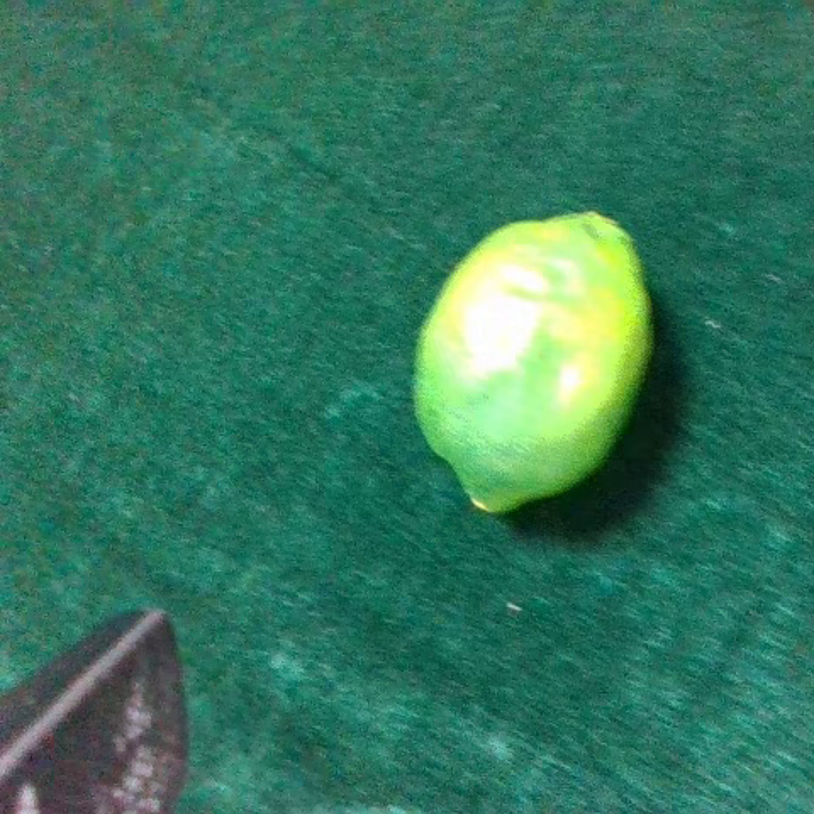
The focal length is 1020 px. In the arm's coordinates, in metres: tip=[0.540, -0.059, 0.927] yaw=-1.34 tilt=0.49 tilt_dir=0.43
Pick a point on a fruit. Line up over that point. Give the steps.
Fruit: at (536, 331)
Where the gripper would land: (622, 567)
Error right in the image ≈ -0.020 m
Error up in the image ≈ 0.064 m
Image right, in the arm's axes = (cos(yaw), sin(yaw)) = (cos(-1.34), sin(-1.34)) = (0.229, -0.973)
Image up, in the arm's axes = (-sin(yaw), cos(yaw)) = (0.973, 0.229)
Move = error right × image right + error up × image up = -0.020 × (0.229, -0.973) + 0.064 × (0.973, 0.229) = (0.058, 0.034) m
New position = tip + move = (0.540, -0.059) + (0.058, 0.034) = (0.598, -0.025) m
Distance to move = √(0.058² + 0.034²) = 0.067 m
Lined up before the move (within 0.02 m)? 0.067 ≥ 0.02, so no
